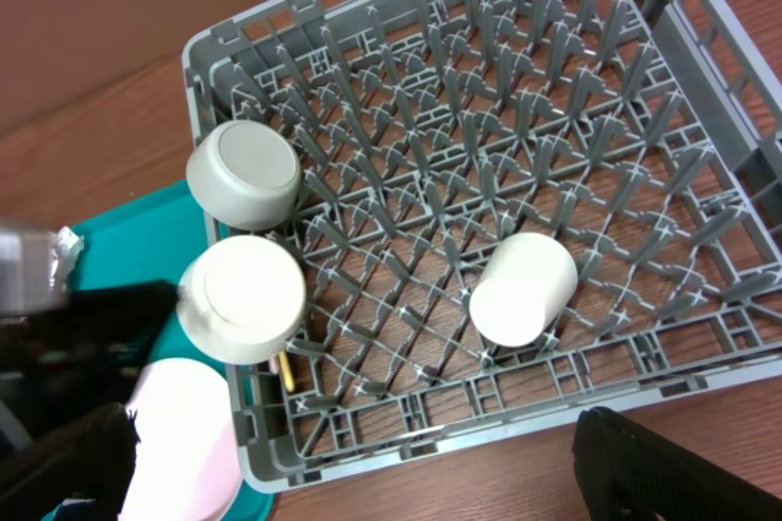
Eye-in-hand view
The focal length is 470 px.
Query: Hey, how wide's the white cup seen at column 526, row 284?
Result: Approximately 2.6 inches
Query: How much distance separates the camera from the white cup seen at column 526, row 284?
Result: Approximately 13.5 inches
